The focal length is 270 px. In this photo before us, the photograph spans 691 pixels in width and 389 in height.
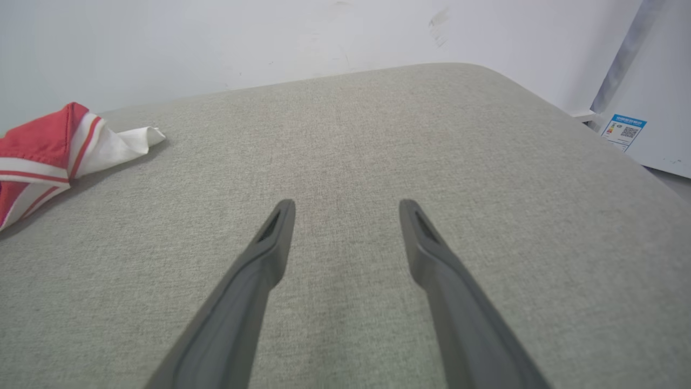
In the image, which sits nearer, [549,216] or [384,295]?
[384,295]

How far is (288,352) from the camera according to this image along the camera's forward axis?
128 millimetres

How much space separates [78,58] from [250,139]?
548mm

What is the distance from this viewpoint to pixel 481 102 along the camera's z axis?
11.36 inches

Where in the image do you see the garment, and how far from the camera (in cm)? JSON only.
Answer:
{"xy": [48, 146], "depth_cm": 20.3}

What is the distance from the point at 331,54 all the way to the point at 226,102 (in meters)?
0.31

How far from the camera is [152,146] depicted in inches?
10.49

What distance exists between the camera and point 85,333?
0.450ft

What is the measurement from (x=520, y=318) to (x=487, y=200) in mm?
80

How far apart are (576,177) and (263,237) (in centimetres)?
23.5

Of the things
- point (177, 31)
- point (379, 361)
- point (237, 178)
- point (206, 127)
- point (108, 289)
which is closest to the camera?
point (379, 361)

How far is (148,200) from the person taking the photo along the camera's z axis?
0.20 m

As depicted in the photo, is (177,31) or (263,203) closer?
(263,203)

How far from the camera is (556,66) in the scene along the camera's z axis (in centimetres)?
64.9

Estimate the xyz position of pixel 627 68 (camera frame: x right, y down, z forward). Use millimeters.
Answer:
(670, -289, 587)

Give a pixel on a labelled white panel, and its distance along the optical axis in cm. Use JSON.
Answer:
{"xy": [623, 129], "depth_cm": 60.6}

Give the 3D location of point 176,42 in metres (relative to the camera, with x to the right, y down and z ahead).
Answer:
(-0.331, -0.293, 0.512)

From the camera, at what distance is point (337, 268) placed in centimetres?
15.5

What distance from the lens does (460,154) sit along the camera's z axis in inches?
8.70
